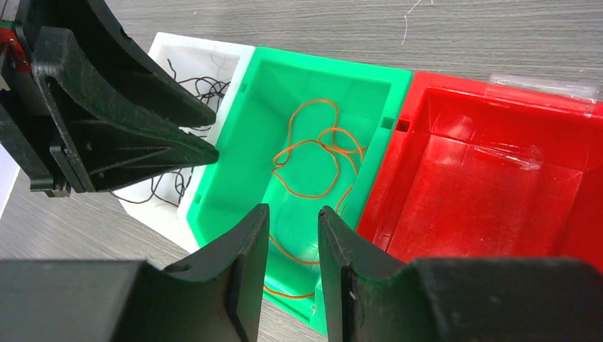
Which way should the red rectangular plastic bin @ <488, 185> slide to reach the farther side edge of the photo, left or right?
Left

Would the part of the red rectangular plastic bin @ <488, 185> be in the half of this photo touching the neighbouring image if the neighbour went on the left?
No

